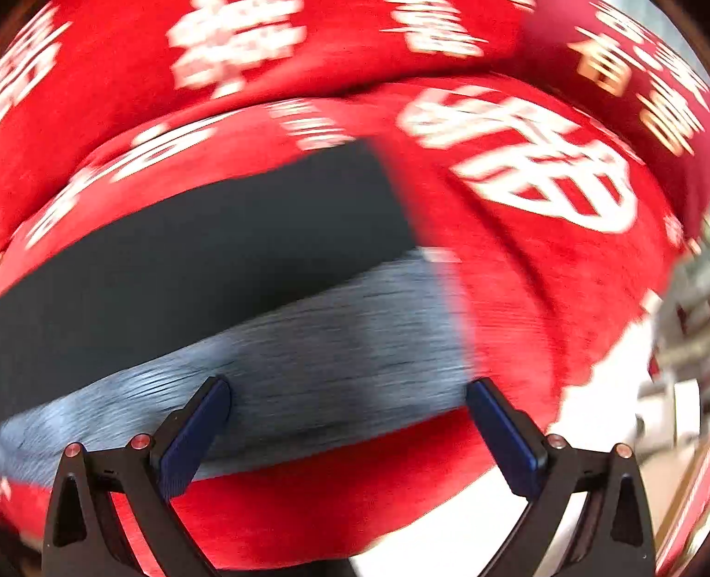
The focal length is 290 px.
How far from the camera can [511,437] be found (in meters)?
0.073

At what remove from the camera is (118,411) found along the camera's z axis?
0.326ft

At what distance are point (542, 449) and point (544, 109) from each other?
46.4 cm

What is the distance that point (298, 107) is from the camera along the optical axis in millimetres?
281

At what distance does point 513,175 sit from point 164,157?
1.160ft

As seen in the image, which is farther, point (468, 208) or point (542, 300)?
point (468, 208)

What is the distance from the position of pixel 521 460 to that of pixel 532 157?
0.292 meters

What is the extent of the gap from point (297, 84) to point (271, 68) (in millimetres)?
74

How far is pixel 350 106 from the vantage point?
0.942 feet

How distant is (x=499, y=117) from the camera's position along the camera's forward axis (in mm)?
274

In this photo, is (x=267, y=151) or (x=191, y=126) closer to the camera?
(x=267, y=151)

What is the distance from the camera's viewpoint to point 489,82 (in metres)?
0.357

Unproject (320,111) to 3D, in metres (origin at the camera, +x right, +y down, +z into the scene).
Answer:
(-0.038, -0.199, 0.271)

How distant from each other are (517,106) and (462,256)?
318 millimetres

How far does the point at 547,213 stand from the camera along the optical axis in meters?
0.200

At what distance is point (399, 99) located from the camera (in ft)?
1.072

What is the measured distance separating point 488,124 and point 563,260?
19.3 cm

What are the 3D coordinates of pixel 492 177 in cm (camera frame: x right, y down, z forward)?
(12.7, -10.4, 22.6)

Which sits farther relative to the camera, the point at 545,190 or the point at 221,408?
the point at 545,190

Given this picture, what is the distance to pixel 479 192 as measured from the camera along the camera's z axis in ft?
0.695

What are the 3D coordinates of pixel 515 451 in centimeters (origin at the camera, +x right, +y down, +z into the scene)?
(5.2, 5.1, 6.8)

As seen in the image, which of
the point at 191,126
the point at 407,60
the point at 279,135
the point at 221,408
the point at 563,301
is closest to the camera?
the point at 221,408

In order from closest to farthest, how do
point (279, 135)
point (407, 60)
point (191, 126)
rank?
point (279, 135), point (191, 126), point (407, 60)
